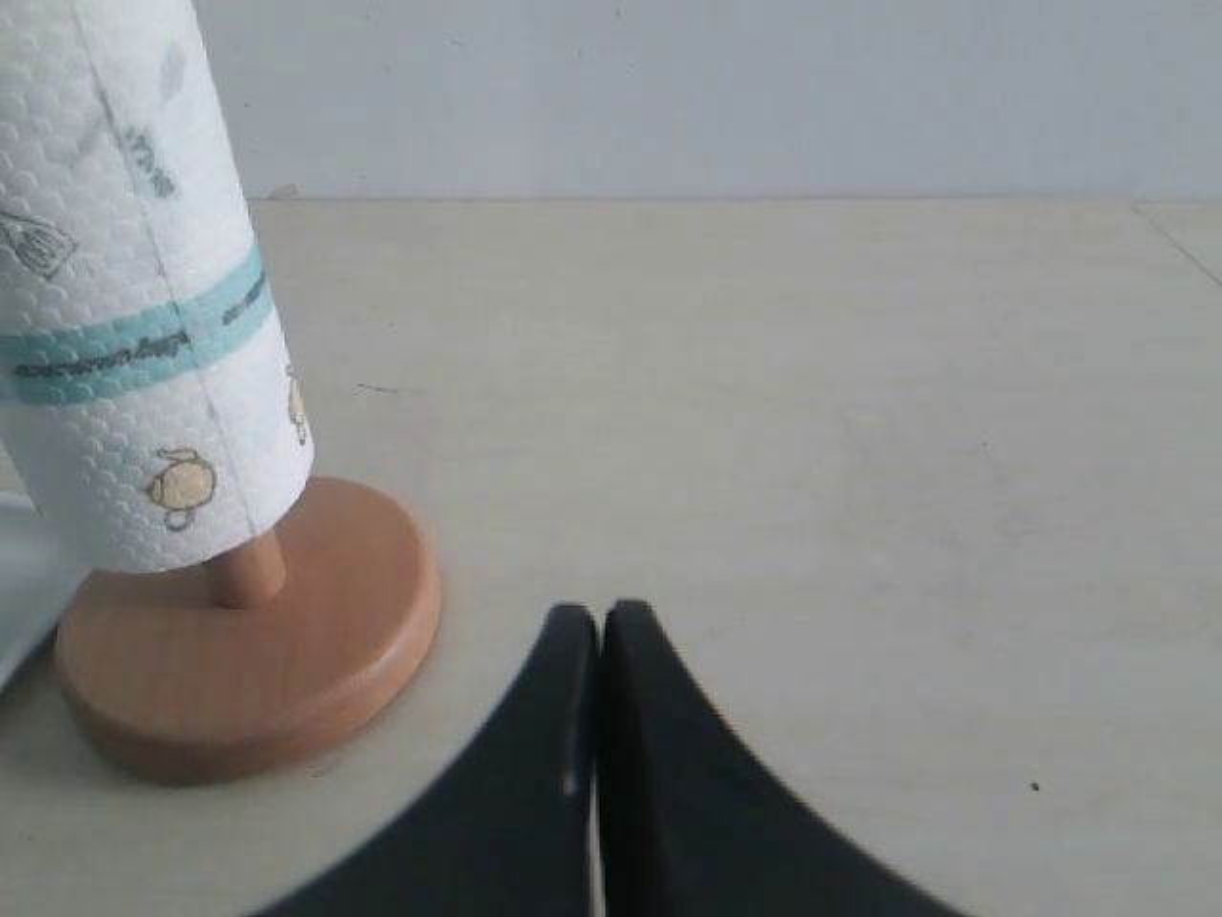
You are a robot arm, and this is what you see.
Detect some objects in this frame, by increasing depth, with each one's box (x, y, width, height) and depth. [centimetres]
paper towel roll: [0, 0, 313, 571], 22.6 cm
brown paper towel holder: [55, 478, 386, 307], 31.4 cm

